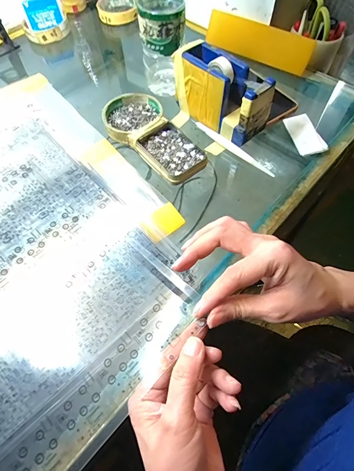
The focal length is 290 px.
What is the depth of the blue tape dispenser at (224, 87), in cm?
37.5
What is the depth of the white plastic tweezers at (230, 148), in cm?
38.4
